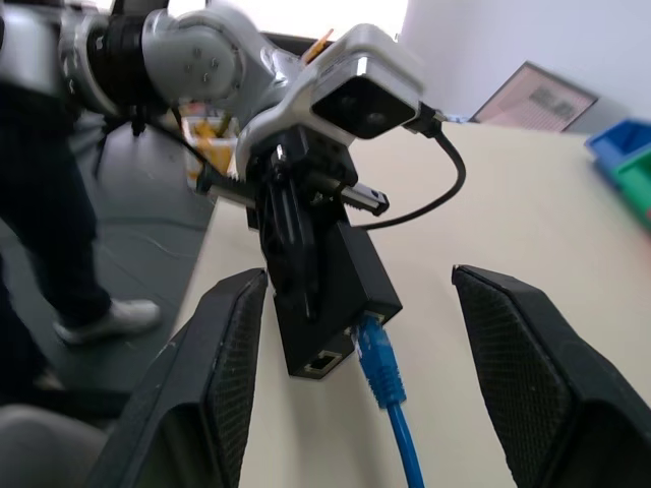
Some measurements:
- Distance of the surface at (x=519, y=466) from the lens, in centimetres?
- 7.1 cm
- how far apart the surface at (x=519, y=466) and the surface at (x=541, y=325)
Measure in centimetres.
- 2.6 cm
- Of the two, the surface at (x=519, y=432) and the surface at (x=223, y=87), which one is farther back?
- the surface at (x=223, y=87)
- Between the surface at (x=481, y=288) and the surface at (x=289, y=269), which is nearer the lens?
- the surface at (x=481, y=288)
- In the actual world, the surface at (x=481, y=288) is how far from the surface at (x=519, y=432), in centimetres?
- 2.9 cm
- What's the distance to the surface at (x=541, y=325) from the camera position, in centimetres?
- 6.9 cm
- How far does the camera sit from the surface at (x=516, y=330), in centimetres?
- 7.2 cm
